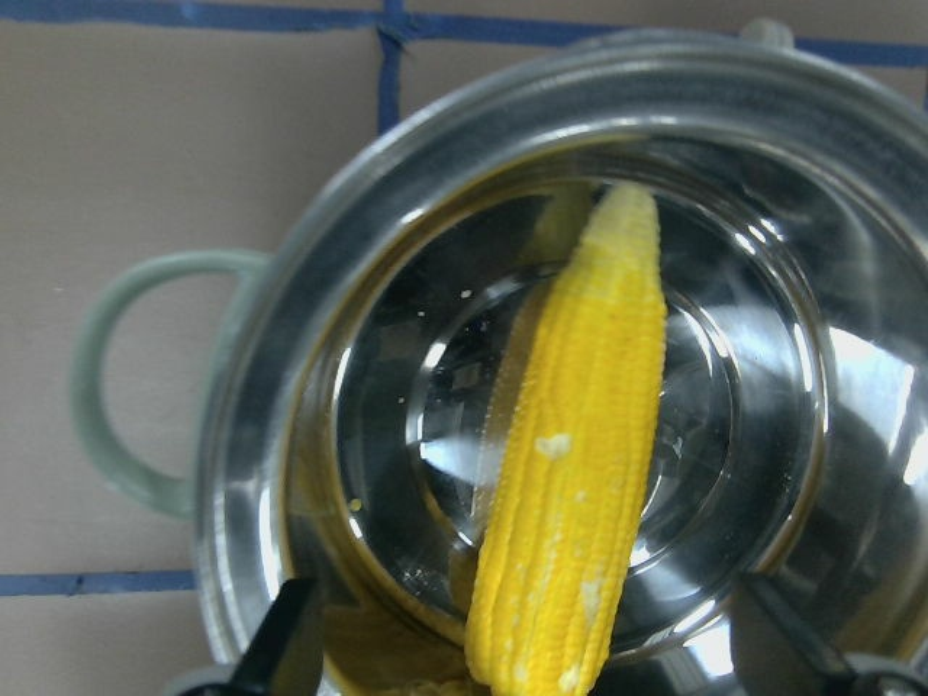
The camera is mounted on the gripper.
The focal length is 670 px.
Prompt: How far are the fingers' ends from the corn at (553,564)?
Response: Approximately 0.062 metres.

